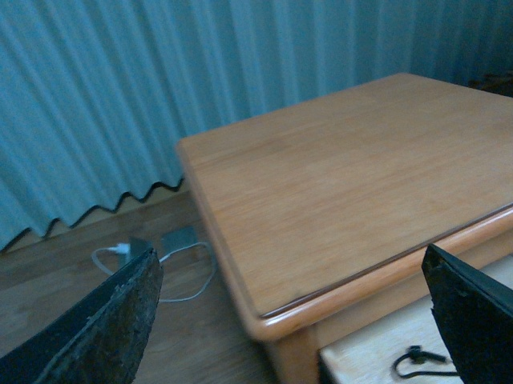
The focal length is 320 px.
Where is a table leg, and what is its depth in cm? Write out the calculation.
Position in the image: (292, 354)
Edges: (275, 370), (318, 353)
Apparent size = √((318 − 275)² + (370 − 353)²) = 46 px
Real size ≈ 4.6 cm
Distance = focal length × real size / apparent size = 320 × 4.6 / 46 = 32.0 cm
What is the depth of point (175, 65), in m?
1.23
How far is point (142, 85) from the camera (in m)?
1.23
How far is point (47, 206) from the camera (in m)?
1.33
